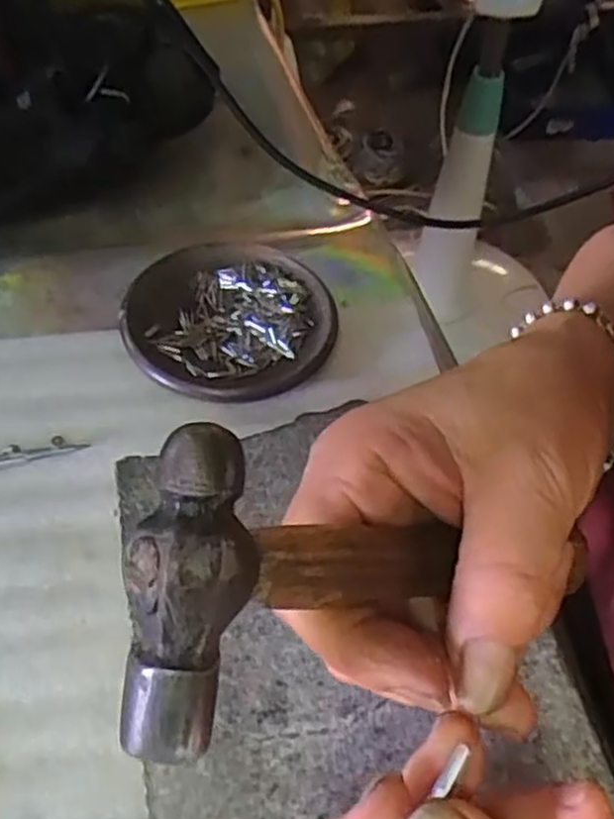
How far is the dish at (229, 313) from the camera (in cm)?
43.0
